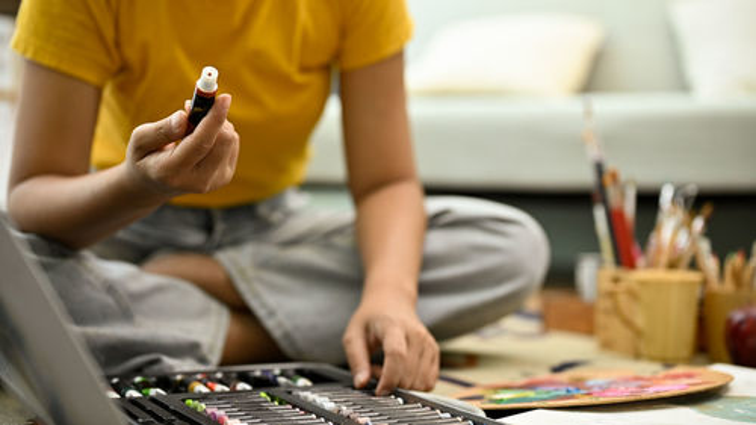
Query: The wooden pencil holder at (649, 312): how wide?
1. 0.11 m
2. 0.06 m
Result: 1
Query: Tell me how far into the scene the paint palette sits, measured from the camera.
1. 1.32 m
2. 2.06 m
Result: 1
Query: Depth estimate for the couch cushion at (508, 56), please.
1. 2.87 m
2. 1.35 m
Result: 1
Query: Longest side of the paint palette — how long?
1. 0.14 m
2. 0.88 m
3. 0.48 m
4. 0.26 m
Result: 4
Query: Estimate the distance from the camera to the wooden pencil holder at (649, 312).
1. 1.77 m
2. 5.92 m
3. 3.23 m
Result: 1
